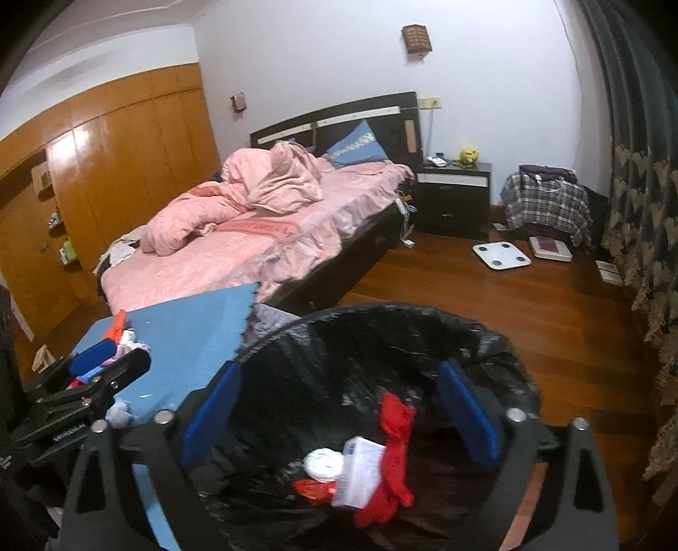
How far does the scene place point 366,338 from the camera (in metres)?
0.35

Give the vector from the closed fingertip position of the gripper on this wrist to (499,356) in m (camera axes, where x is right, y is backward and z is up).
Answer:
(0.156, -0.085, -0.029)

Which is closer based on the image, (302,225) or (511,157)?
(302,225)

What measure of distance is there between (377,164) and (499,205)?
938 mm

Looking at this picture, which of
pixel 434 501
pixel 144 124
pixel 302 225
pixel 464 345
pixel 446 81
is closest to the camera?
pixel 434 501

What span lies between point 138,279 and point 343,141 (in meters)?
1.75

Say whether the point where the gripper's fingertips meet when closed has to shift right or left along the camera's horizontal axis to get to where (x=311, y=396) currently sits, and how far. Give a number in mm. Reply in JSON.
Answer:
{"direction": "left", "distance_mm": 38}

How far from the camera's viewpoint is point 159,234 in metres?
0.94

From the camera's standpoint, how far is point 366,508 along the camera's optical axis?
228 millimetres

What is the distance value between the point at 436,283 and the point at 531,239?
0.81m

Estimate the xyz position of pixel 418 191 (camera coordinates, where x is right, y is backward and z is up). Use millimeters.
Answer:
(518, -1577, 648)

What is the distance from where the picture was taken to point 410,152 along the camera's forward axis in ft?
5.64

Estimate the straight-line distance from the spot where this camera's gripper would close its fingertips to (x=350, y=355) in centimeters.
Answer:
23.6

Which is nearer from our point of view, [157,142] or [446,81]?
[446,81]

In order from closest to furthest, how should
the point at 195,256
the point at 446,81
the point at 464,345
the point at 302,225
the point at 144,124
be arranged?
the point at 464,345 < the point at 195,256 < the point at 302,225 < the point at 446,81 < the point at 144,124

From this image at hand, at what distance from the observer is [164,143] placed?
2357 mm

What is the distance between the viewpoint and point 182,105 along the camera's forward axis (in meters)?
2.34

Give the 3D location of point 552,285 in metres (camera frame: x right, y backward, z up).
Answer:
(1.100, -1.013, 0.023)

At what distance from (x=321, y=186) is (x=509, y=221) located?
3.990ft

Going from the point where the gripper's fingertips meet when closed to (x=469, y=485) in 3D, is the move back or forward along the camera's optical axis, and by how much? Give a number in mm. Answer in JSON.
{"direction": "forward", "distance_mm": 31}

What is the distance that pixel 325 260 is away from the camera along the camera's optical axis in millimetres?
1072

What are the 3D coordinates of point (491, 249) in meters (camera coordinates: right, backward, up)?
(0.929, -1.381, 0.249)

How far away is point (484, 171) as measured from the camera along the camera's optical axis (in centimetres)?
125.8

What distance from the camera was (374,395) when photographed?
0.36m

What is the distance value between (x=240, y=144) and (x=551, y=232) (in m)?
3.37

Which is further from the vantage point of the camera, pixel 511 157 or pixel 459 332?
pixel 511 157

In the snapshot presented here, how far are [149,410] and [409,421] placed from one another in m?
0.36
